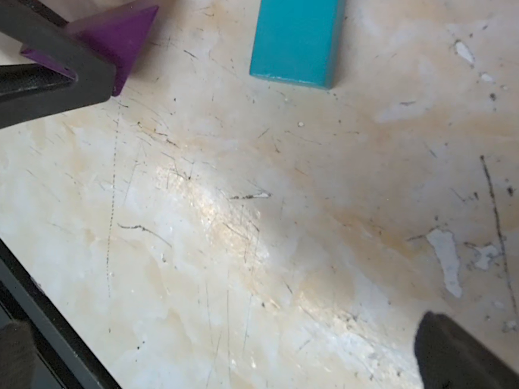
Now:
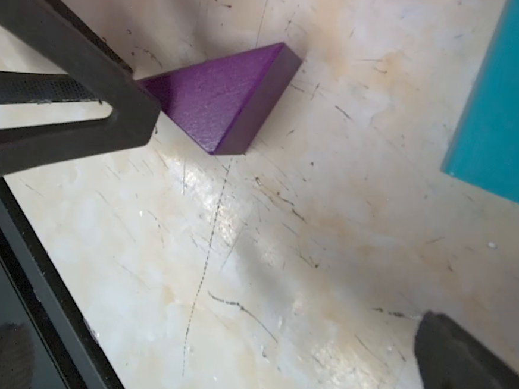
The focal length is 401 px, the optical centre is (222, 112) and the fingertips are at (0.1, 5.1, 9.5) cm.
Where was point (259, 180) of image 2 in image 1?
[140, 123]
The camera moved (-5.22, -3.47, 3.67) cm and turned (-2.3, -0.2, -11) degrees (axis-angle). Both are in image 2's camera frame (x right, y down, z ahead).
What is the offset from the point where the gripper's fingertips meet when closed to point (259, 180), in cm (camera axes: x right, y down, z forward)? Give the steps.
Same point in image 1: (140, 123)
Lens distortion: small
With the camera's turn undone = (140, 123) rotated by (2.3, 0.2, 11) degrees = (142, 91)
Shift in x = 142 − 259 = -117 px
Pixels from centre = 142 − 222 = -80 px
Depth = (focal length × move right − pixels from centre × move ahead) ÷ shift = (401 × (-5.22) − (-80) × 3.67) ÷ (-117) = (-2093.22 − (-293.6)) ÷ (-117) = -1799.62 ÷ (-117) = 15.4 cm
Right of the camera ≈ 1.4 cm
Down from the camera ≈ 2.4 cm
From the fingertips = (right, down, depth) − fingertips = (1.4, 2.4, 15.4) − (0.1, 5.1, 9.5) = (1.3, -2.7, 5.9) cm
Between the fingers? no
